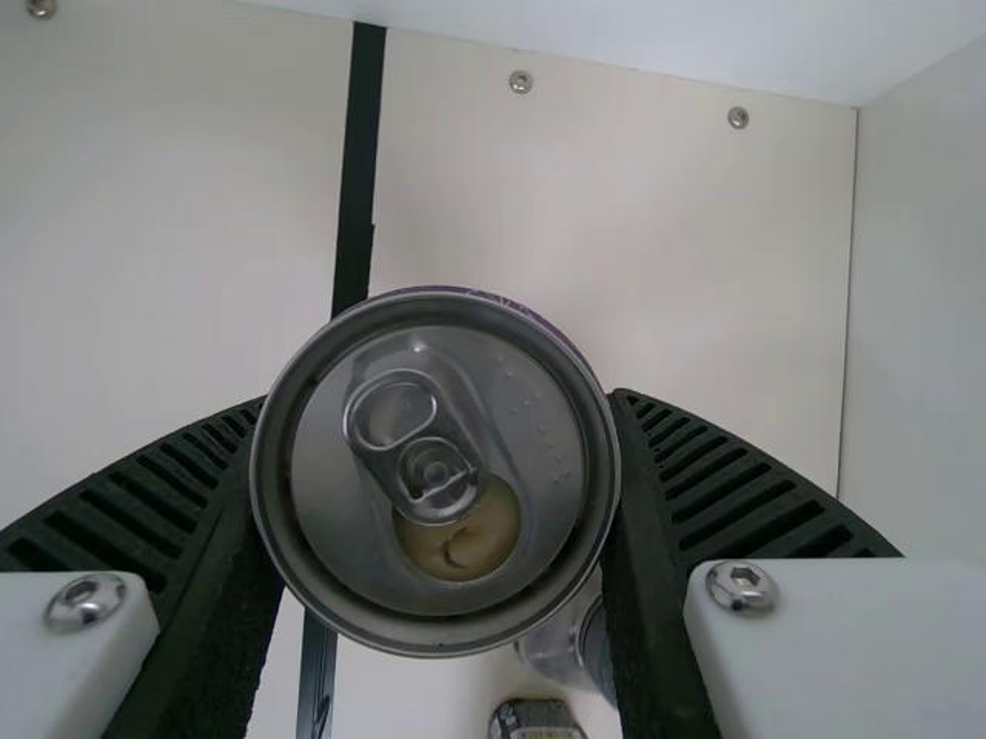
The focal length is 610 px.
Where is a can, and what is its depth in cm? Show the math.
Location: (436, 461)
Opposite edges: (435, 287), (435, 656)
Apparent size = 656 - 287 = 369 px
Physical size ≈ 5.5 cm
Depth = focal length · physical size / apparent size = 610 · 5.5 / 369 = 9.1 cm
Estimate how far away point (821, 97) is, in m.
0.384
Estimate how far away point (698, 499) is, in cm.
8.5
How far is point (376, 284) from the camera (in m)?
0.338
